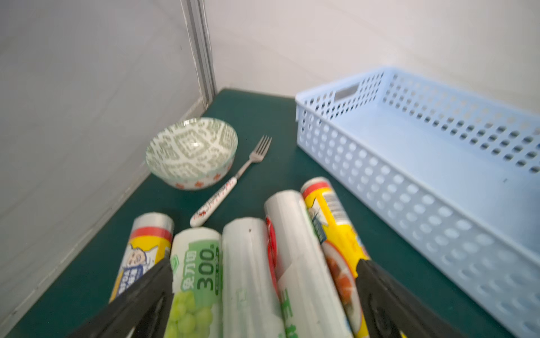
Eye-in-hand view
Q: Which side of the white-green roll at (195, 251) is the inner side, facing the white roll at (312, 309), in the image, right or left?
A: right
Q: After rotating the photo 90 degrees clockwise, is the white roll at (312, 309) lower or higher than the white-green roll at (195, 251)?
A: lower
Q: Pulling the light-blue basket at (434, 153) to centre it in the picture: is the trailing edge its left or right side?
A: right
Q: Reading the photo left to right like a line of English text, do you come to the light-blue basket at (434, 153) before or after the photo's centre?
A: after
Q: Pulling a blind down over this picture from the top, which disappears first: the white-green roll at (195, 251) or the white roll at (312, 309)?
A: the white-green roll
